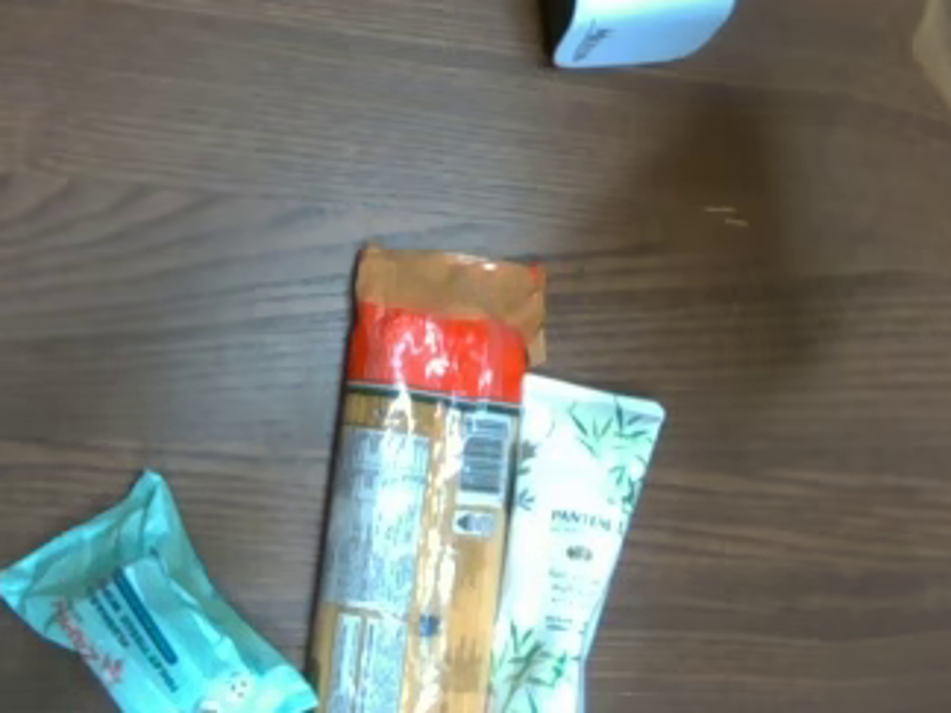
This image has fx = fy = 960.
Laterally, the green packet at (113, 597) lies away from the gripper tips by 142 mm left.
The gripper's remaining advance to be level with the green packet at (113, 597) is 237 mm.
